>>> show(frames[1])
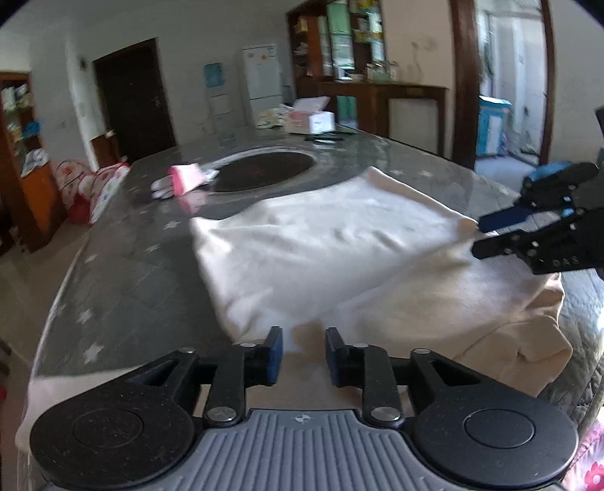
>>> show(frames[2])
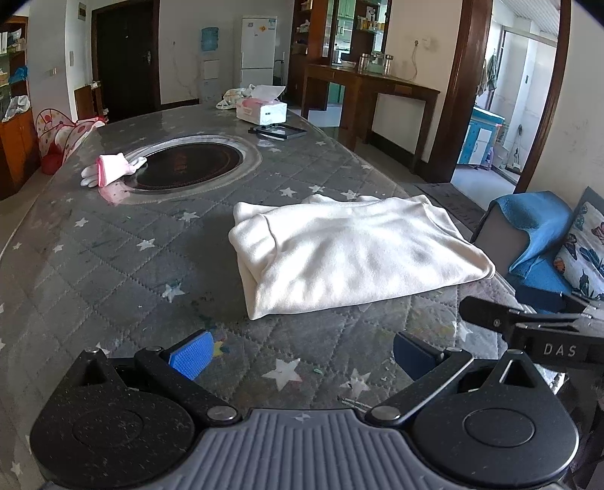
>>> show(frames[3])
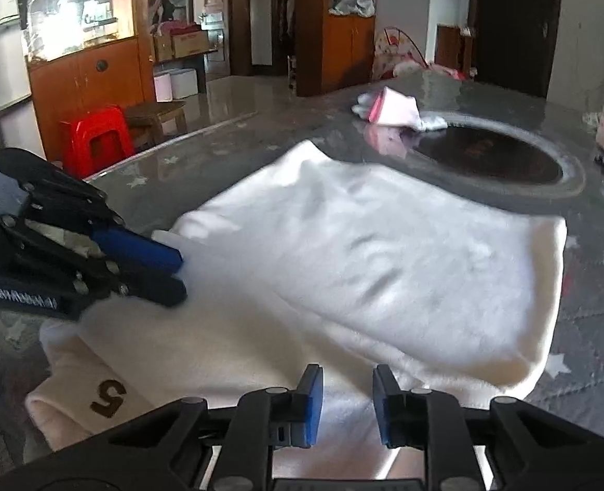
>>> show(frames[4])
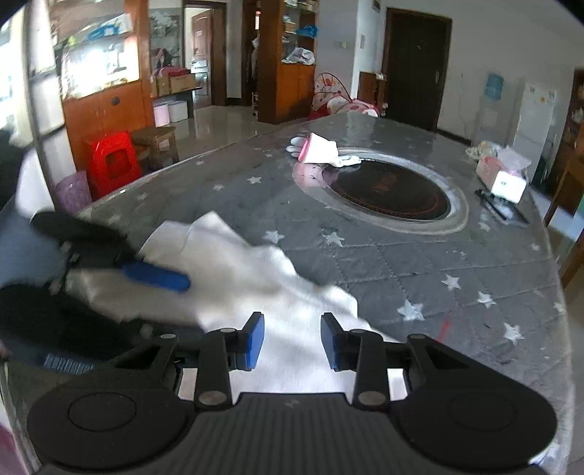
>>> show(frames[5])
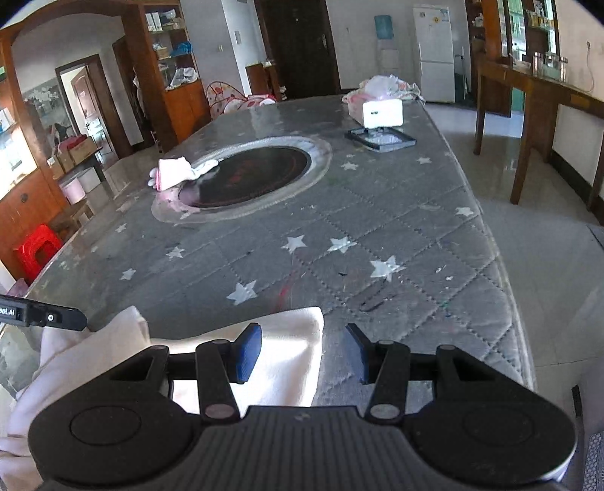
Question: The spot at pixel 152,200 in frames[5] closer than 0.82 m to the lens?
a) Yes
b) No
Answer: a

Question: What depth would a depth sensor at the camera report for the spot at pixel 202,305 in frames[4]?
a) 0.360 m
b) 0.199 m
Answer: b

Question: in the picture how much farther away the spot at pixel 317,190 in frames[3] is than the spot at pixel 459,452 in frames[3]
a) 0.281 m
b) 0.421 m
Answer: a

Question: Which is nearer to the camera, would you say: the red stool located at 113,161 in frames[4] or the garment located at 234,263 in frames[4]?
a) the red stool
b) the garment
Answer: b

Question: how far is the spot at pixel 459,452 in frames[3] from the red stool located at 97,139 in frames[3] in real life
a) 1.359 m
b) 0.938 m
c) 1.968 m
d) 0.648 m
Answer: c

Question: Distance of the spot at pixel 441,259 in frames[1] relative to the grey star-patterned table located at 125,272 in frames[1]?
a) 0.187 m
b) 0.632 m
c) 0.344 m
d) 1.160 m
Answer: c

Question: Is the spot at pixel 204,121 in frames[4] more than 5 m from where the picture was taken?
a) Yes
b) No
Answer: b

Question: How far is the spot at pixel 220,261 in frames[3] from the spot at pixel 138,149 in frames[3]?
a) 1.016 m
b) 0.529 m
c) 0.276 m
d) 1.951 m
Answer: d

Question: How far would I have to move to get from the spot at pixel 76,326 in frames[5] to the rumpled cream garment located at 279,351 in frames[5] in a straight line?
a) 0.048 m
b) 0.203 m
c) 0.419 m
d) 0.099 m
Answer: b

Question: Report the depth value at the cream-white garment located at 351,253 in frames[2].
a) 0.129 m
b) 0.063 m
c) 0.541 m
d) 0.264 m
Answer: d

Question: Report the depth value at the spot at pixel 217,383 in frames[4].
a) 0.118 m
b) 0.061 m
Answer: b

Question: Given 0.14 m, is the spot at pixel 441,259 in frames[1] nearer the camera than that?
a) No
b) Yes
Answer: a

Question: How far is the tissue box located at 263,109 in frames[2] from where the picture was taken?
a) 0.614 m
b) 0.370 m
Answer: a

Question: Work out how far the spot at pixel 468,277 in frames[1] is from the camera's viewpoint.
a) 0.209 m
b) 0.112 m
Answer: a

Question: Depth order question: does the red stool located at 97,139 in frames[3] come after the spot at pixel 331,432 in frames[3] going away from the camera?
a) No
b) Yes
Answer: b

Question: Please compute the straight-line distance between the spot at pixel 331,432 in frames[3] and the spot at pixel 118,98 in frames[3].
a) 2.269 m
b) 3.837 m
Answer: a

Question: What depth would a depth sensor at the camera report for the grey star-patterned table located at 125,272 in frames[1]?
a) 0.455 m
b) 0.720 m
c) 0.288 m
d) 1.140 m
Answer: c

